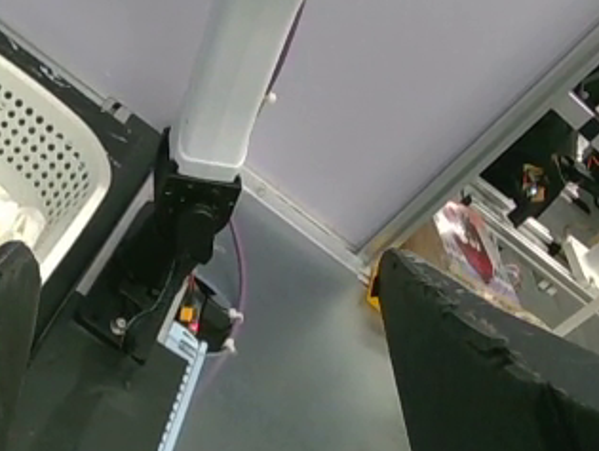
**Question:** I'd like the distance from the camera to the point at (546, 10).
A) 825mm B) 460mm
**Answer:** A)

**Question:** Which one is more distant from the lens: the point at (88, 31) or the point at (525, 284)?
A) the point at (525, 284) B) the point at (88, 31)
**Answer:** A)

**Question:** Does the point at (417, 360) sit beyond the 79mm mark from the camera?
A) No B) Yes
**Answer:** B)

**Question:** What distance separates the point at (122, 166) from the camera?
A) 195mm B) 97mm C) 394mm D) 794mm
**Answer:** D)

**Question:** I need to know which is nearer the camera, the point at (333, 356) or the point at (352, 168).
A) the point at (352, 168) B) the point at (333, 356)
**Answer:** B)

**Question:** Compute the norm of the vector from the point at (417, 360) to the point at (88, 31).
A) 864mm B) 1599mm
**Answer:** A)

